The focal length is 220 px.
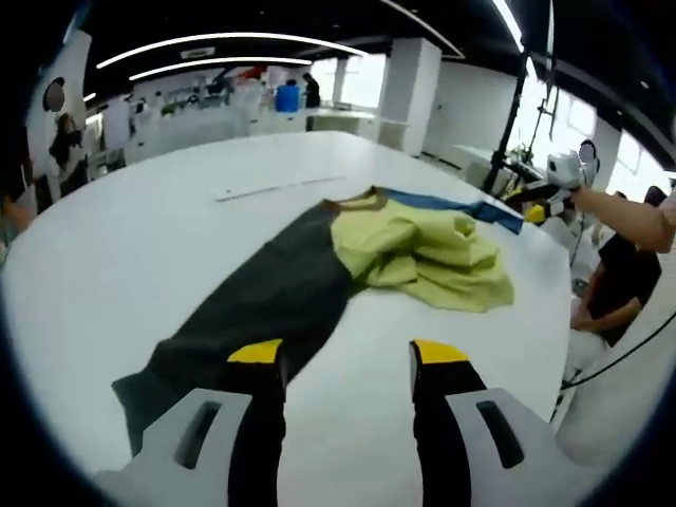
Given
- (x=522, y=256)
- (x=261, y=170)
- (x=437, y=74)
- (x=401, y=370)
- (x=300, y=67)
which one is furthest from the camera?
(x=300, y=67)

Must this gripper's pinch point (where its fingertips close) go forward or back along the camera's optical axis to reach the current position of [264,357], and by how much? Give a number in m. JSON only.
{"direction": "back", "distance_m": 0.038}

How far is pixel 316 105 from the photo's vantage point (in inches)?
144.50

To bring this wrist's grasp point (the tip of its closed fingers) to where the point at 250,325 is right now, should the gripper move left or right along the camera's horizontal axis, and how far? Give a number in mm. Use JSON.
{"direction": "left", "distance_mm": 84}

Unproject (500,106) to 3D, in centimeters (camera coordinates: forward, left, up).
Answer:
(285.9, -293.5, 276.0)

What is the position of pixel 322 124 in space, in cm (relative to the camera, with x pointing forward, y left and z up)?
(287.3, 35.1, 182.6)

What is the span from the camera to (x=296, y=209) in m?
0.361

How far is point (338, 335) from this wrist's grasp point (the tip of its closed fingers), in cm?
8.0

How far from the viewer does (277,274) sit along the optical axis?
234mm

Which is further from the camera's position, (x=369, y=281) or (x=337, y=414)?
(x=369, y=281)

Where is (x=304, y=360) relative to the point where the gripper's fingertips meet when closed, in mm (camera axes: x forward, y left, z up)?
(47, 33, -43)

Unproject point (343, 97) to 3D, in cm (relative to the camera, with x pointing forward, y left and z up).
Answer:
(487.7, 8.1, 397.8)

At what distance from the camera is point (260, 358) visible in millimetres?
85

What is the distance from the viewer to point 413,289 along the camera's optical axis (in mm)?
242

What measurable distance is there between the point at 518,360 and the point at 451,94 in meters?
5.123

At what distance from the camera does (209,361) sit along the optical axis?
0.145m

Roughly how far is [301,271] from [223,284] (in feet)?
0.290

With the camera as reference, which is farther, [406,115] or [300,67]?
[300,67]

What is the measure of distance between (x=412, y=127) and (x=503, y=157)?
3564 mm

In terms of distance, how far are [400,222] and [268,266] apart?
0.530 ft

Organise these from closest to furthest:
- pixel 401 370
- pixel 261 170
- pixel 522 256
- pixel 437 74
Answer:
pixel 401 370, pixel 522 256, pixel 261 170, pixel 437 74

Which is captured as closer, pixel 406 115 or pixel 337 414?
pixel 337 414

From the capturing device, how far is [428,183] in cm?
57.9

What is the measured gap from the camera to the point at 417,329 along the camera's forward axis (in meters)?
0.211

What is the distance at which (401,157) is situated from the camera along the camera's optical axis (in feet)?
2.533

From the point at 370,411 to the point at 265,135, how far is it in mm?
1011

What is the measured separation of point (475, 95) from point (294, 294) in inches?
197.58
